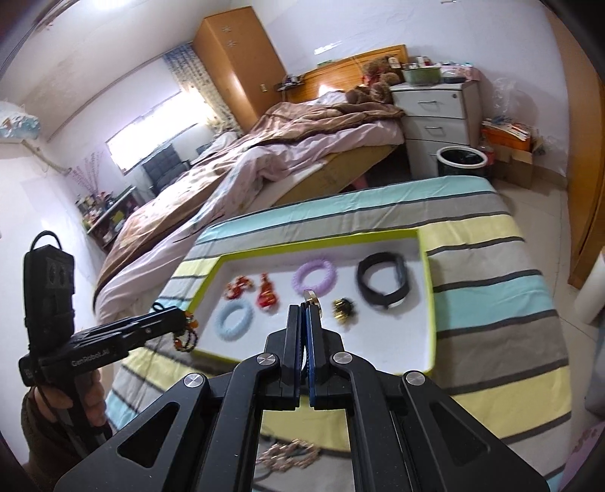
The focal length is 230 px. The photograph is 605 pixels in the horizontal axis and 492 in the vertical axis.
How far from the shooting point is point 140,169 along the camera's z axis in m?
2.185

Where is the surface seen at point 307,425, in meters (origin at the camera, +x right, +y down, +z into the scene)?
(0.006, 0.142, 0.155)

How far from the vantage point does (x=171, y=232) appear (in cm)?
80.3

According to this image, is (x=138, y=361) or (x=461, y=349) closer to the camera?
(x=461, y=349)

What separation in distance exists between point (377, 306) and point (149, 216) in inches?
60.17

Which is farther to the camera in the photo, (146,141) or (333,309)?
(146,141)

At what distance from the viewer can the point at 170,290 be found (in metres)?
0.387

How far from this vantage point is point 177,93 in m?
2.081

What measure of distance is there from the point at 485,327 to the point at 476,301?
0.029m

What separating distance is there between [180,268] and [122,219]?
8.011 feet

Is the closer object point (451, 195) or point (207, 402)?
point (207, 402)

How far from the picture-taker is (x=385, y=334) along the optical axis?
0.189 metres

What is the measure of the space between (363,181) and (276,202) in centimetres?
57.5

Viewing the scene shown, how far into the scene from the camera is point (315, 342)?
0.286 ft

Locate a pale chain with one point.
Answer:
(289,452)

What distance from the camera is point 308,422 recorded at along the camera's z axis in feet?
0.515

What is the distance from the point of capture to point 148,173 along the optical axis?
2.179 meters

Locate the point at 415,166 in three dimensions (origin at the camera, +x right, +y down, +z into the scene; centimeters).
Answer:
(65.8, -50.1, 115.3)
